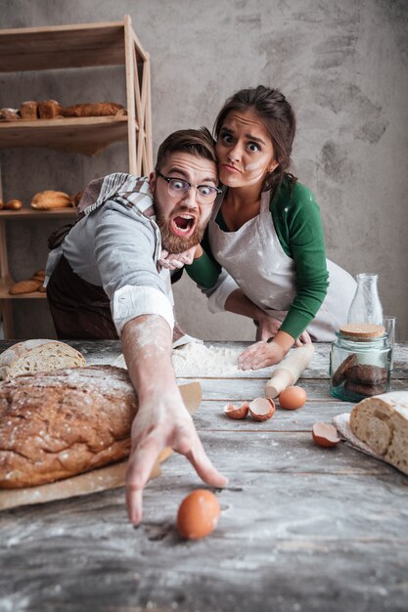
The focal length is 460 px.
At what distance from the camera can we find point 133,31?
2777mm

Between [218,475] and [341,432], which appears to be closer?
[218,475]

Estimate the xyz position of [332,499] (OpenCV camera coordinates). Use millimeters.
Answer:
(195, 294, 699)

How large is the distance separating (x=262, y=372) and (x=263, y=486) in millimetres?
577

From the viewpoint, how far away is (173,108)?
3.04 metres

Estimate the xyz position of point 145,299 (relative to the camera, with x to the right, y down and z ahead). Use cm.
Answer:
(-13, -1, 99)

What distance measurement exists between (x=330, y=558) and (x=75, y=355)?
894 millimetres

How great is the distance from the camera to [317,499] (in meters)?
0.70

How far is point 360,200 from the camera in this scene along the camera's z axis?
308 cm

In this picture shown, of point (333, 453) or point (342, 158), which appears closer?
point (333, 453)

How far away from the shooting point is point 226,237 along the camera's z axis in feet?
5.87

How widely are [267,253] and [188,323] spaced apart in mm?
1631

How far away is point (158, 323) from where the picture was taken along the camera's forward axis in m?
0.95

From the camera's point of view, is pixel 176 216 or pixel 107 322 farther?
pixel 107 322

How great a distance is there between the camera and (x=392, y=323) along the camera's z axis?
1.25 m

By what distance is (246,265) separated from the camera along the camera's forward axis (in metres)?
1.82

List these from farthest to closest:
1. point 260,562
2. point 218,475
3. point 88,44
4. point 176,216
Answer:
point 88,44
point 176,216
point 218,475
point 260,562

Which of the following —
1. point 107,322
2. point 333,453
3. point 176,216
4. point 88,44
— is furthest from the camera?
point 88,44

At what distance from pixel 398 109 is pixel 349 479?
2.86 metres

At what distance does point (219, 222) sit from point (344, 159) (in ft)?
5.32

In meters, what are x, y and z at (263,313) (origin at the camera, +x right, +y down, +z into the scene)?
(0.26, 0.03, 1.98)

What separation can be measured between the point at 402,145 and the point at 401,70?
449mm

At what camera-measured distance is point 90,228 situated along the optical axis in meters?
1.55
